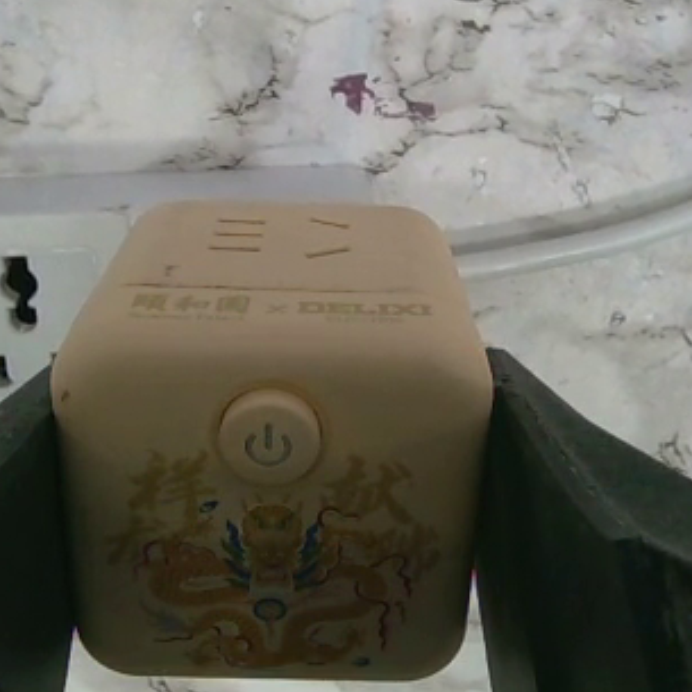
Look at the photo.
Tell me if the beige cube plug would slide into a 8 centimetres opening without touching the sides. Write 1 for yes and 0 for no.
1
